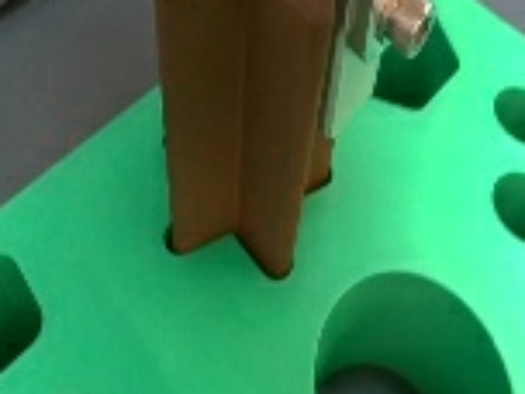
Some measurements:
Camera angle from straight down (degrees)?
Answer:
36
